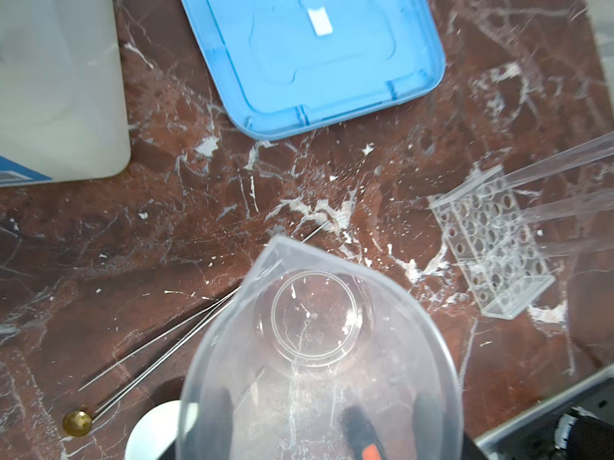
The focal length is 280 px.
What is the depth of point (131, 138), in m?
0.237
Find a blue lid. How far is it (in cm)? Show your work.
Location: (309, 63)
Edge pixels: (209, 70), (444, 70)
Size in the image = 444 - 209 = 235 px
Physical size ~ 24.6 cm
Depth = focal length * physical size / size in the image = 280 * 24.6 / 235 = 29.3 cm
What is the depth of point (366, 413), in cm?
8.8
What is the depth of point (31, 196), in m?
0.216
